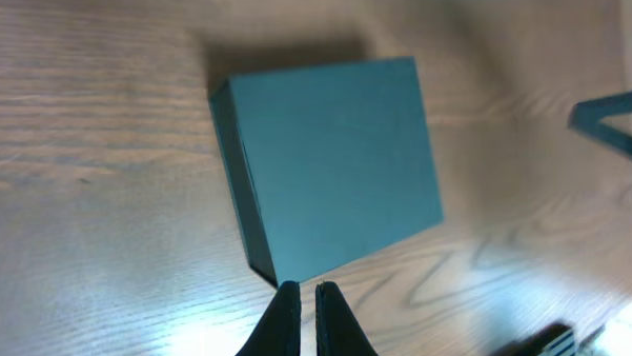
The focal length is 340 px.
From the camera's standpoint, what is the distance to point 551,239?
615mm

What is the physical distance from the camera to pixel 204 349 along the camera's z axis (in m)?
0.34

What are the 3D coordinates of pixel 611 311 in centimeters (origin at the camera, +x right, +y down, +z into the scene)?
(61.5, 27.7, 71.2)

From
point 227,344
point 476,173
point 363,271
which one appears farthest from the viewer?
point 476,173

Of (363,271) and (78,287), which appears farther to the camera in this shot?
(363,271)

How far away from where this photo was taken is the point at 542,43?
60.8 cm

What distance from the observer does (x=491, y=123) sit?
0.54m

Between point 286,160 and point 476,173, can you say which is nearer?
point 286,160

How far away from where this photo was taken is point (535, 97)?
0.60 meters

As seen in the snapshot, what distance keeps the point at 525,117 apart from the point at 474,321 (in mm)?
347

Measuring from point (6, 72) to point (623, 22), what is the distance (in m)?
1.06

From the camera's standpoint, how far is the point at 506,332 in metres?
0.56

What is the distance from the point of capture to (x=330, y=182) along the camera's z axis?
0.30 m

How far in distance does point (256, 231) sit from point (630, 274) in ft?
2.91

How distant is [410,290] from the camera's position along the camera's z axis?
46.0cm

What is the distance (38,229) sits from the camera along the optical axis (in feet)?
0.90

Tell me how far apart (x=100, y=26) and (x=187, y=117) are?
0.344 feet

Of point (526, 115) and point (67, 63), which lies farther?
point (526, 115)

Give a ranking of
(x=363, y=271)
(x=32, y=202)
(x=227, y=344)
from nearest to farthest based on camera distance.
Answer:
(x=32, y=202) < (x=227, y=344) < (x=363, y=271)

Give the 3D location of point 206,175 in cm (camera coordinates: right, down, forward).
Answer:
(-10.9, -0.3, 33.8)

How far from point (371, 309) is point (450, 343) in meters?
0.16

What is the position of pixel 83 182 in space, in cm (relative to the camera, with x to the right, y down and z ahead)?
(-20.1, 0.4, 28.9)

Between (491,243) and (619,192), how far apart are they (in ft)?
1.42
